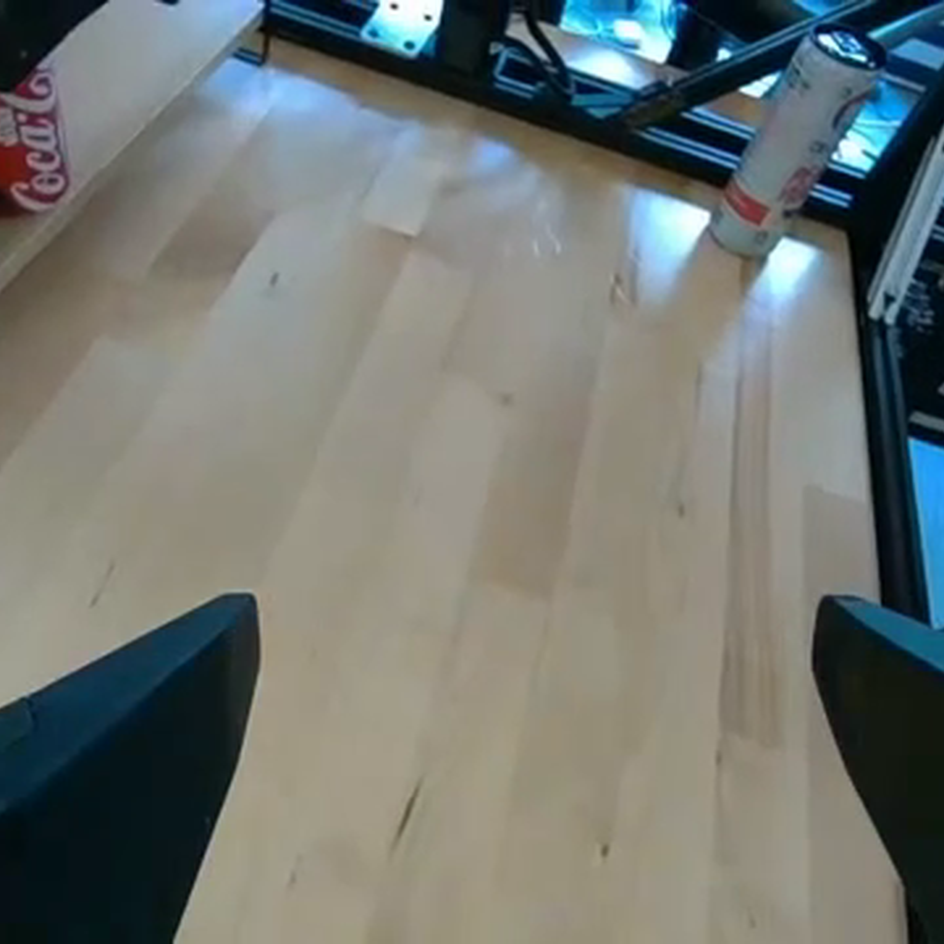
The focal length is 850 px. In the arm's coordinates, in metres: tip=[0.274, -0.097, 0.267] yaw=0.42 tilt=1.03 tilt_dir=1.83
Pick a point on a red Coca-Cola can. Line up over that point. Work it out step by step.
Red Coca-Cola can: at (11, 119)
Where the gripper would land: below the image
Error right in the image ≈ -0.186 m
Error up in the image ≈ 0.331 m
Image right, in the arm's axes = (cos(yaw), sin(yaw)) = (cos(0.42), sin(0.42)) = (0.913, 0.408)
Image up, in the arm's axes = (-sin(yaw), cos(yaw)) = (-0.408, 0.913)
Move = error right × image right + error up × image up = -0.186 × (0.913, 0.408) + 0.331 × (-0.408, 0.913) = (-0.305, 0.226) m
Goal = tip + move = (0.274, -0.097) + (-0.305, 0.226) = (-0.031, 0.129) m
Length of the move = √((-0.305)² + 0.226²) = 0.380 m
Lined up before moving (within 0.02 m)? 0.380 ≥ 0.02, so no
